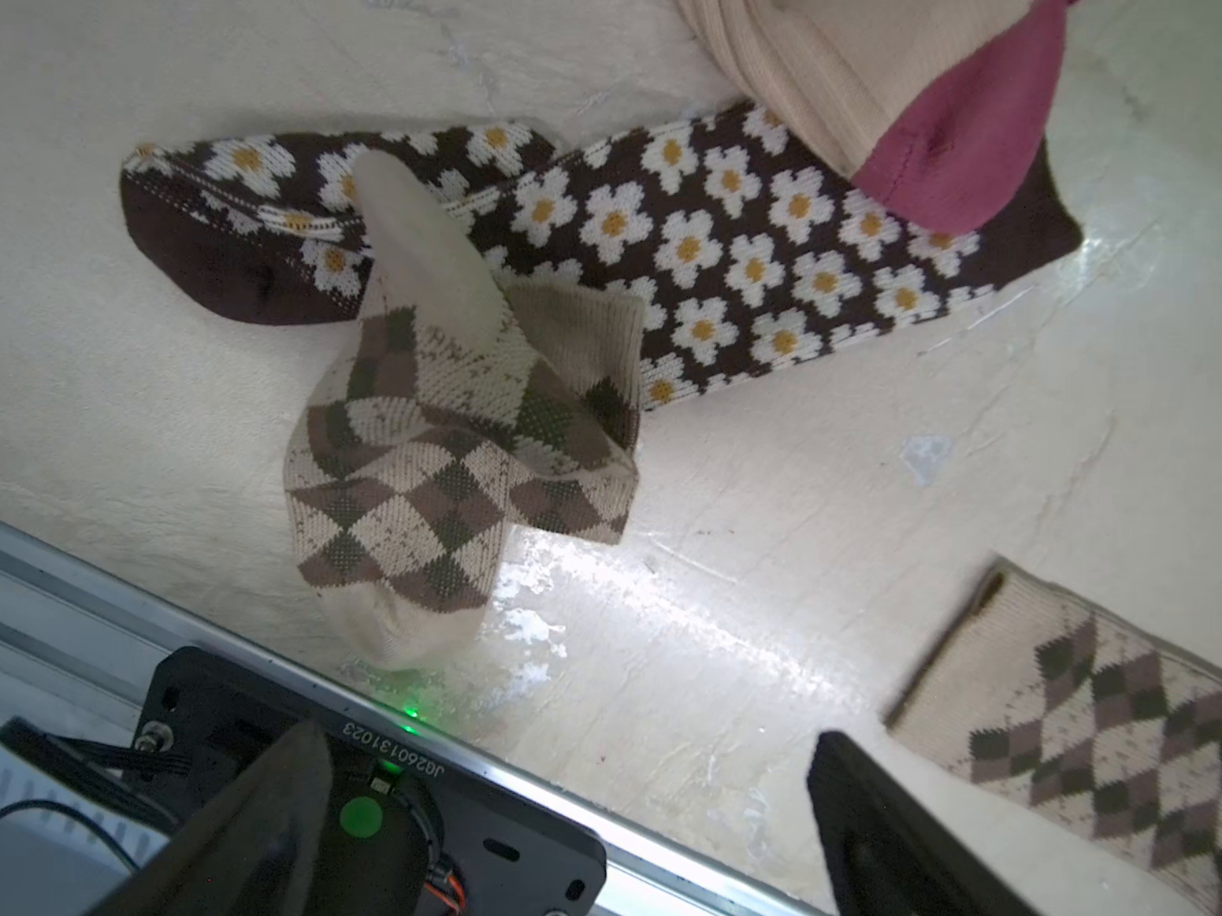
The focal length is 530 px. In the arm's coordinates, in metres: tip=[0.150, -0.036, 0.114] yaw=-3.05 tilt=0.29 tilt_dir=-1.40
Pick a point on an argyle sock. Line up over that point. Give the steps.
Argyle sock: at (1078, 720)
Where the gripper would land: (590, 551)
Offset right in the picture ≈ 0.183 m
Offset up in the picture ≈ -0.059 m
Picture right, in the arm's axes = (cos(yaw), sin(yaw)) = (cos(-3.05), sin(-3.05)) = (-0.996, -0.091)
Picture up, in the arm's axes = (-sin(yaw), cos(yaw)) = (0.091, -0.996)
Move = offset right · picture right + offset up · picture up = 0.183 · (-0.996, -0.091) + (-0.059) · (0.091, -0.996) = (-0.188, 0.042) m
Goal = tip + move = (0.150, -0.036) + (-0.188, 0.042) = (-0.038, 0.006) m
Distance to move = √((-0.188)² + 0.042²) = 0.193 m
Lined up already (within 0.02 m)? 0.193 ≥ 0.02, so no
